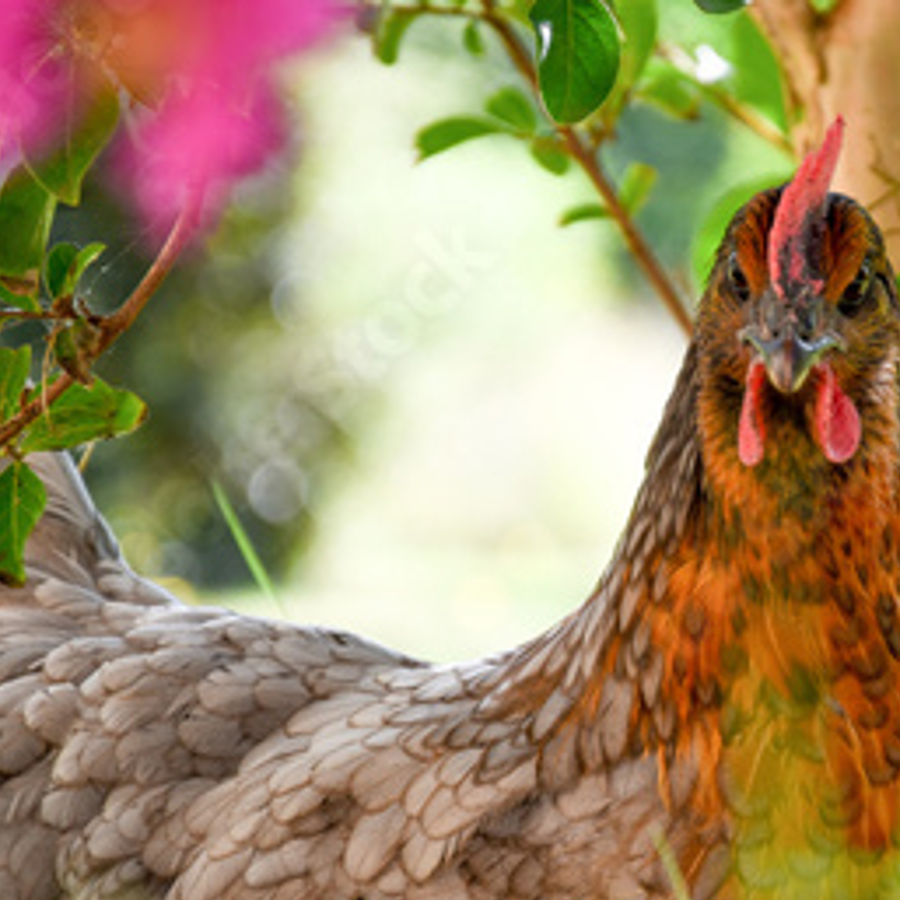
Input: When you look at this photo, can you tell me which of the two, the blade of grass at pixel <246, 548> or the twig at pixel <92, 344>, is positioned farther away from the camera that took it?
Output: the blade of grass
